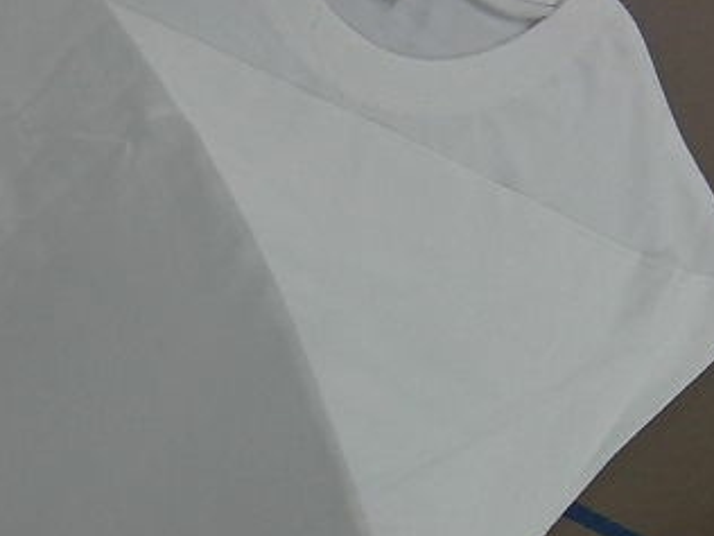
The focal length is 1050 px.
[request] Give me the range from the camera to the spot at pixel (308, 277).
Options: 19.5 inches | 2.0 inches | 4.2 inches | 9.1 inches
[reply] 19.5 inches
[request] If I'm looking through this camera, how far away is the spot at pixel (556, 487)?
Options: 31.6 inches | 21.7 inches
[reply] 21.7 inches
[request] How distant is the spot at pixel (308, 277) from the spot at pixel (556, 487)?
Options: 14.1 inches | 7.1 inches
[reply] 7.1 inches
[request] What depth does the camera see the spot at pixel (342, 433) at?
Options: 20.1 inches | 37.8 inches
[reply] 20.1 inches
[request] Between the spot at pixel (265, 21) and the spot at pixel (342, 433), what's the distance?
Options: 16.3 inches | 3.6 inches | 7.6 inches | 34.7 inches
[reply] 7.6 inches
